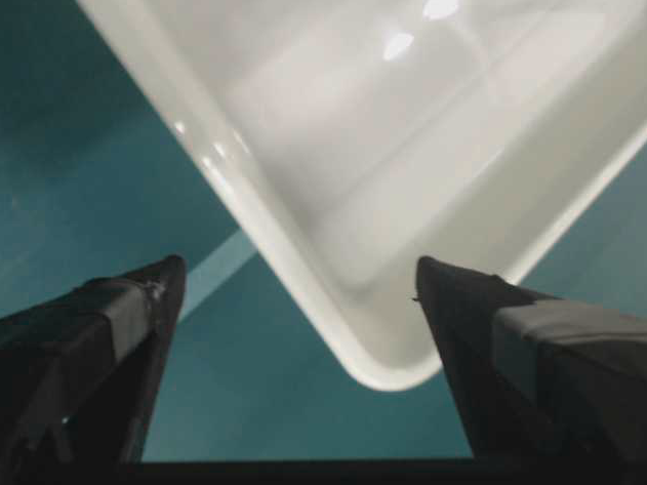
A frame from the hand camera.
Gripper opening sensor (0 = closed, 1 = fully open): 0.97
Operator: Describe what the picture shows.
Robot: A glossy white tray with rounded corners sits on a teal surface, with two dark gripper fingers at the lower edges of the view.
Operator: Would you say the point located at (406, 151) sits under 0.14 meters away from the camera? Reply YES or NO.
Robot: NO
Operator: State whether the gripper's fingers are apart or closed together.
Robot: The gripper's fingers are apart.
Operator: quick q: the spot at pixel (200, 111) under 0.1 meters from the cam? Reply YES or NO.
Robot: NO
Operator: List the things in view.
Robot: White tray, dark gripper fingers, teal surface
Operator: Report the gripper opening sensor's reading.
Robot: 0.97
